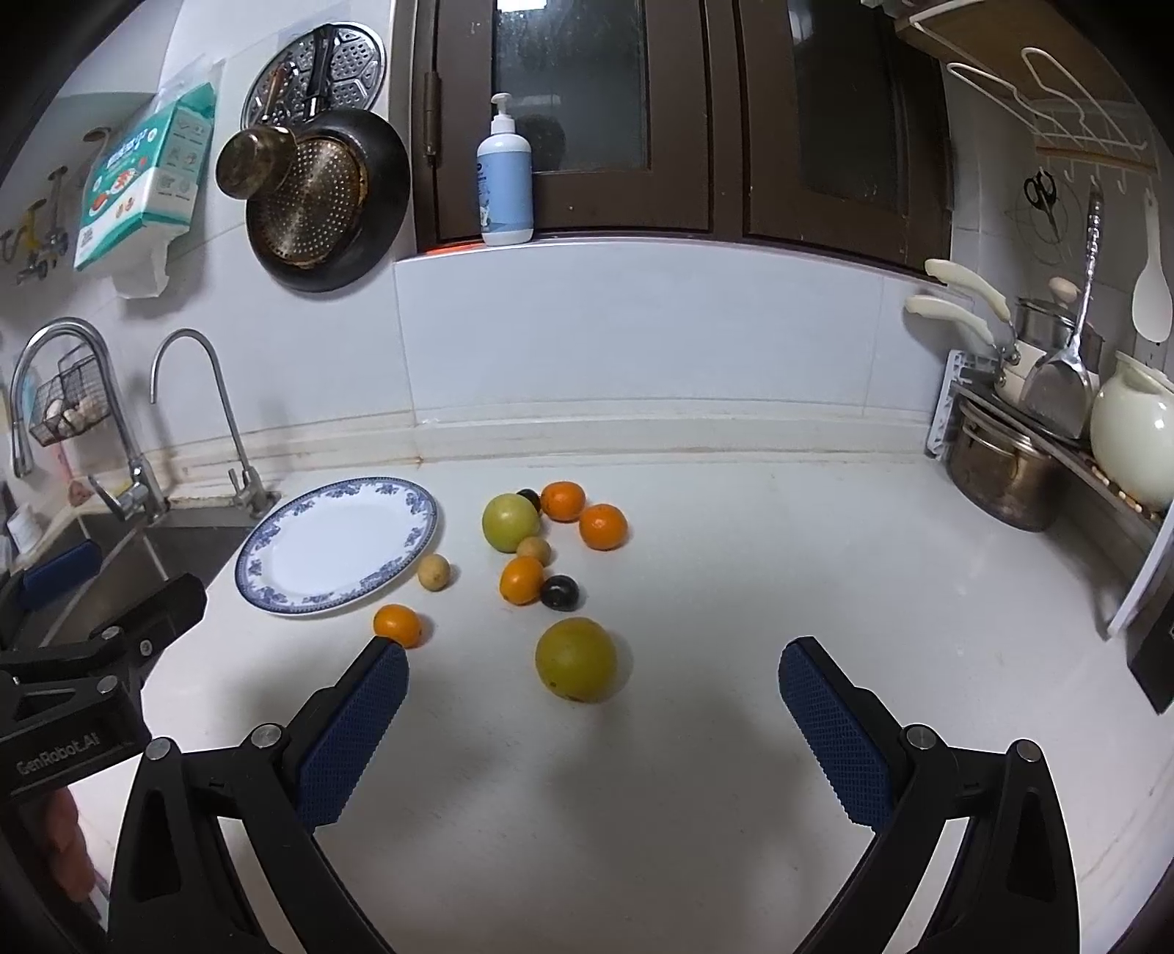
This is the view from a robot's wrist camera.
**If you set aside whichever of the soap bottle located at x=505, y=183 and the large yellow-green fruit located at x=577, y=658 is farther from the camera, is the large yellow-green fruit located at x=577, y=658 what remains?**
yes

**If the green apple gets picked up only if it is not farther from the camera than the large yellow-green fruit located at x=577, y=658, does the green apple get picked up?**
no

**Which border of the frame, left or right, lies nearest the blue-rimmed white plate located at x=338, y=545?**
left

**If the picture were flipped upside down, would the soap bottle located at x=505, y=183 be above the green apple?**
no

